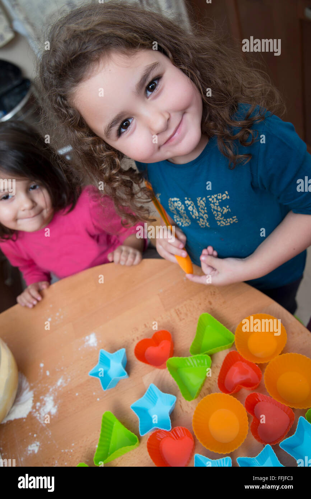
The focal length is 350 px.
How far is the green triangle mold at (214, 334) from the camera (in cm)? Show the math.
Edges: (192, 341), (234, 341)
True span ≈ 7.7 cm
Apparent span = 234 - 192 = 42 px
Depth = focal length × true span / apparent span = 350 × 7.7 / 42 = 64.2 cm
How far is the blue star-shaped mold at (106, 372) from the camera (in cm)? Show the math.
Edges: (103, 349), (103, 390)
True span ≈ 7.7 cm
Apparent span = 390 - 349 = 41 px
Depth = focal length × true span / apparent span = 350 × 7.7 / 41 = 65.7 cm
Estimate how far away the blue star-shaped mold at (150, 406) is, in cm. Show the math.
Edges: (151, 383), (151, 431)
True span ≈ 8.1 cm
Apparent span = 431 - 383 = 48 px
Depth = focal length × true span / apparent span = 350 × 8.1 / 48 = 59.1 cm
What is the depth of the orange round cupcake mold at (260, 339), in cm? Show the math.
Edges: (234, 338), (287, 338)
True span ≈ 9.2 cm
Apparent span = 287 - 234 = 53 px
Depth = focal length × true span / apparent span = 350 × 9.2 / 53 = 60.8 cm
